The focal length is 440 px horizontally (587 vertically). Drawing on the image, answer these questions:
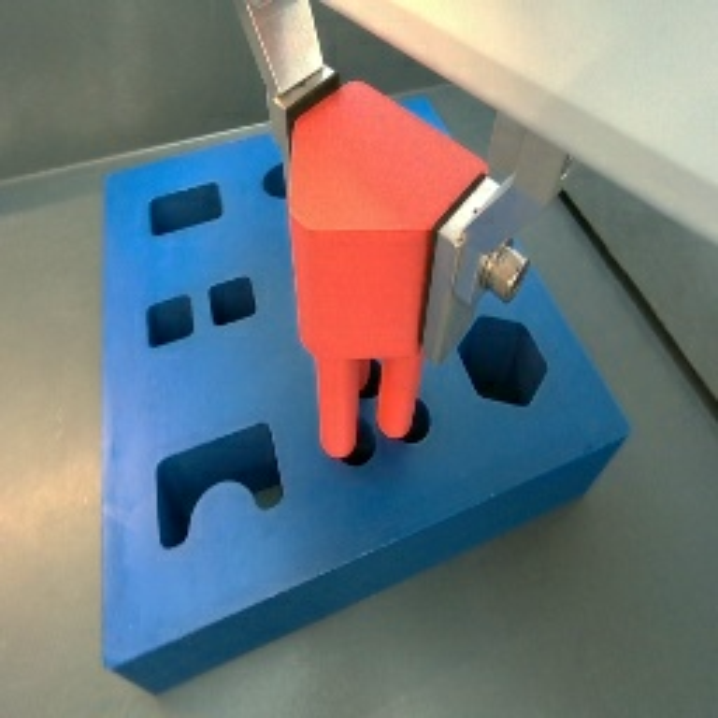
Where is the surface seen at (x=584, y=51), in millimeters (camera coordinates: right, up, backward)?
(34, 33, -63)

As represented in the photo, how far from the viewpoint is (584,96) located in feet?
0.211

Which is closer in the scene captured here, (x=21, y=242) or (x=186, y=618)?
(x=186, y=618)

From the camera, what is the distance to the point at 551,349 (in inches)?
8.54

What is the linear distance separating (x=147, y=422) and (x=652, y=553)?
9.92 inches

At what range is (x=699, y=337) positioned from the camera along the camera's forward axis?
0.266 m

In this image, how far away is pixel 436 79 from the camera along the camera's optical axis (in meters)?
0.426

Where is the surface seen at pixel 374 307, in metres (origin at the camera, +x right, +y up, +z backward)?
(0.007, 0.011, -0.122)

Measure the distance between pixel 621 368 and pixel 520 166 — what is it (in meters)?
0.228

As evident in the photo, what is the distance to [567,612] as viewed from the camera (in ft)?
0.680

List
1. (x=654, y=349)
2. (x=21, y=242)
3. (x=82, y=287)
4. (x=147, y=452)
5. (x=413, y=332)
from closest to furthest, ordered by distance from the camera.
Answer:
(x=413, y=332)
(x=147, y=452)
(x=654, y=349)
(x=82, y=287)
(x=21, y=242)

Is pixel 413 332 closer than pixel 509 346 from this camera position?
Yes

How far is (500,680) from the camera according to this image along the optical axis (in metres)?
0.195

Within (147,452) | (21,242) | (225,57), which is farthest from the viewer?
(225,57)

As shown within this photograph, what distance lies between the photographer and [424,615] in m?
0.207

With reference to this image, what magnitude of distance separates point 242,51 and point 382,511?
0.318 m

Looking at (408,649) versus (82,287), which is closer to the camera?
(408,649)

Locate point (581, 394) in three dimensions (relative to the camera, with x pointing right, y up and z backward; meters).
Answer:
(0.109, -0.012, -0.205)

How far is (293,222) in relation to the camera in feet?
0.363

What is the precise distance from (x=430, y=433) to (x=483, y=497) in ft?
0.100

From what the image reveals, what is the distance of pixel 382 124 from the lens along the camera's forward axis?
0.130m

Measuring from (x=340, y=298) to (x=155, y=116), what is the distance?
328mm

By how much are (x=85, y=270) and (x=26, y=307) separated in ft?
0.133
